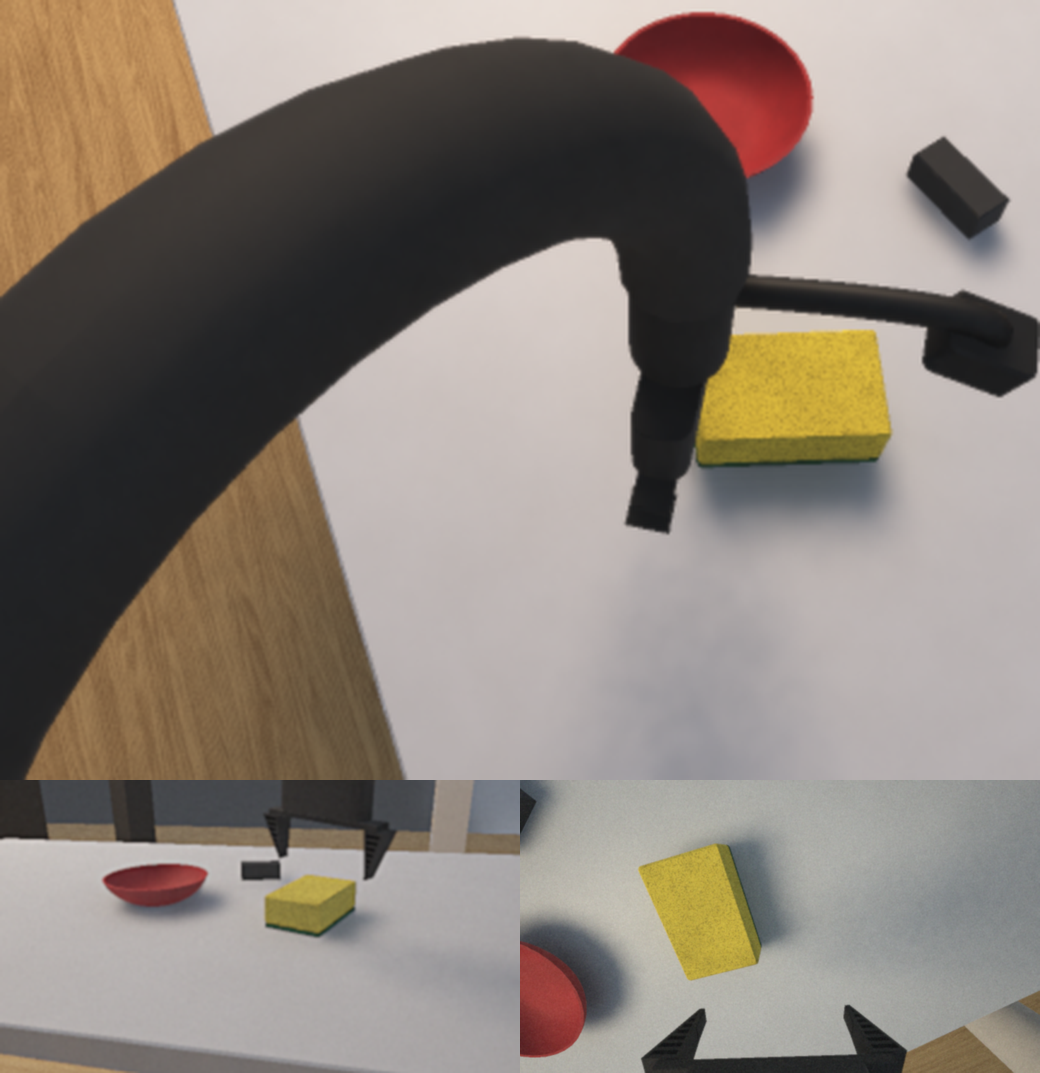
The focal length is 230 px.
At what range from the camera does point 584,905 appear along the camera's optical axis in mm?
229

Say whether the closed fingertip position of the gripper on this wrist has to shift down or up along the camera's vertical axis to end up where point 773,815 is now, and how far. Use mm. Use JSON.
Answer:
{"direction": "up", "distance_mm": 161}

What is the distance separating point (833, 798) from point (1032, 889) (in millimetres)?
212

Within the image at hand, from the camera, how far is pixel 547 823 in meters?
0.21

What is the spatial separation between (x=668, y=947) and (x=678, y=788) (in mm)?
151

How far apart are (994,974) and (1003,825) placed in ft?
0.50

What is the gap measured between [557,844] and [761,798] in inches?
7.57

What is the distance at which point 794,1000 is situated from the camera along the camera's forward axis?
262 mm

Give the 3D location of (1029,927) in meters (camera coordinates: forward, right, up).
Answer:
(0.233, 0.253, 0.000)

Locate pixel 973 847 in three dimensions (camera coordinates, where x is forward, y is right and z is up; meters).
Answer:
(0.210, 0.177, 0.072)

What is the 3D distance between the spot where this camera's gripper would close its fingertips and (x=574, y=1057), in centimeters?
30.0

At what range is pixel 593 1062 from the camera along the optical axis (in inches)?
11.48

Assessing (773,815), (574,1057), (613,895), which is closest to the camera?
(773,815)

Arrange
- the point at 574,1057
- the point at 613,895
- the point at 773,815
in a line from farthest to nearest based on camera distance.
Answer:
the point at 574,1057, the point at 613,895, the point at 773,815

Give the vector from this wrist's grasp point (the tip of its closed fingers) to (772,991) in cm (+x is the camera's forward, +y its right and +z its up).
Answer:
(9.0, -0.5, -0.9)

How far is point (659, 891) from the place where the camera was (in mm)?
186

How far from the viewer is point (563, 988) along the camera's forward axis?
25.3 centimetres

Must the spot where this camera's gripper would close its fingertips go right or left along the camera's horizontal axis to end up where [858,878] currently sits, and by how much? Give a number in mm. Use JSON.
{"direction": "right", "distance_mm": 78}

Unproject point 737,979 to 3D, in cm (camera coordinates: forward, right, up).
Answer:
(25.4, -4.7, -5.9)

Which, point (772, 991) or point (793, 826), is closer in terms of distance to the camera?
point (793, 826)

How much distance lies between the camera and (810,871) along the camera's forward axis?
21.8 cm

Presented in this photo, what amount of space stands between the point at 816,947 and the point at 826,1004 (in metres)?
0.07

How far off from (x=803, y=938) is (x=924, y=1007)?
0.16 m

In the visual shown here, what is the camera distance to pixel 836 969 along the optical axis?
24.9 centimetres

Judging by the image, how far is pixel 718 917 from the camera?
19.2 cm

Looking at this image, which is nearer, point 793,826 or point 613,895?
point 793,826
